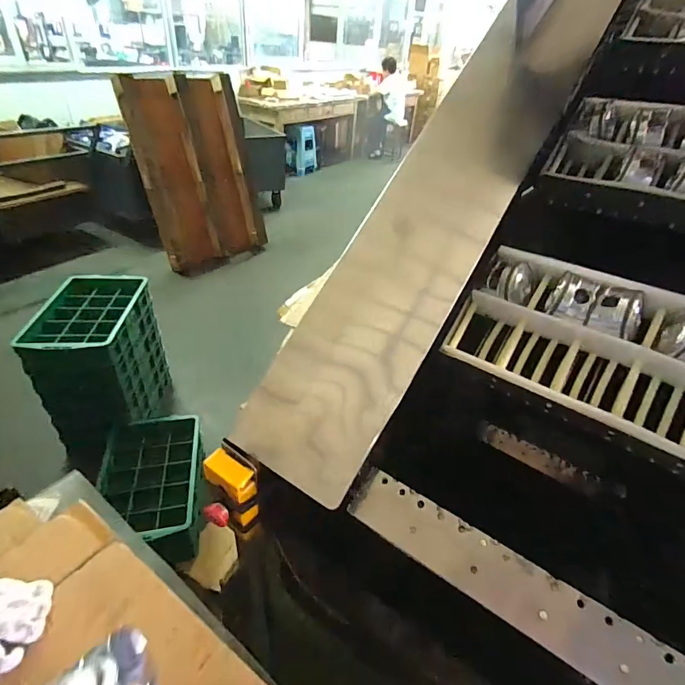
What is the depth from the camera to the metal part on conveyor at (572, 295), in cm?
63.4
